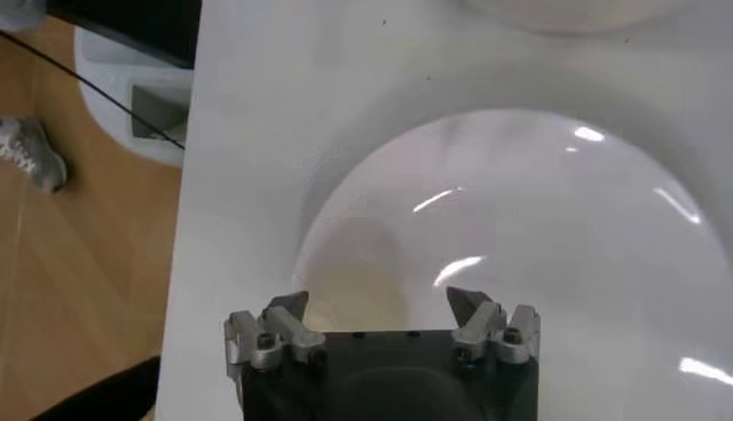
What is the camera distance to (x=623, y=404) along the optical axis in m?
0.280

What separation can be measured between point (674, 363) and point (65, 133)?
5.051 ft

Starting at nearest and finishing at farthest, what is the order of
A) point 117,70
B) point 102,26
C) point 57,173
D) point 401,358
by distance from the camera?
point 401,358 → point 102,26 → point 117,70 → point 57,173

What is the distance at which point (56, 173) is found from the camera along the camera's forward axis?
113.9 centimetres

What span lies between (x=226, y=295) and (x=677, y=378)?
13.95 inches

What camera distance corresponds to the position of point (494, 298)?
11.52 inches

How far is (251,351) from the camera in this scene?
142 millimetres

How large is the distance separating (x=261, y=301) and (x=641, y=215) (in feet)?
0.988

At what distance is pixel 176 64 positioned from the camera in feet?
2.742

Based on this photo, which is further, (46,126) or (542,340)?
(46,126)

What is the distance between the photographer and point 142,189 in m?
1.150

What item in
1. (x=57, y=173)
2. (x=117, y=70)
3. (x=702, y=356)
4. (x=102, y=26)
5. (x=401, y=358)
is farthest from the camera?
(x=57, y=173)

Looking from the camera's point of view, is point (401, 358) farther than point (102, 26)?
No

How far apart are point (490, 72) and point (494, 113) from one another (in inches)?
1.95

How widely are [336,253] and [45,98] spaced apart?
1410 millimetres

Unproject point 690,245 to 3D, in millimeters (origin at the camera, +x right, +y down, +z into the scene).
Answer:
(227, 20, 264)

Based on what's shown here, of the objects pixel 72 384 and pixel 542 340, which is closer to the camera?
pixel 542 340

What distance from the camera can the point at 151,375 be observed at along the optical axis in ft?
2.627

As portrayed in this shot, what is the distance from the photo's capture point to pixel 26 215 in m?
1.202

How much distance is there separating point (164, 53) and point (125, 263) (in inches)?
27.68

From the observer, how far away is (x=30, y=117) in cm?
119.5

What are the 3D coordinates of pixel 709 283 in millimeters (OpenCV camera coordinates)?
(239, 46, 262)

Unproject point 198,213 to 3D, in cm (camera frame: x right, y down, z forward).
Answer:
(-14.7, -0.4, 32.5)
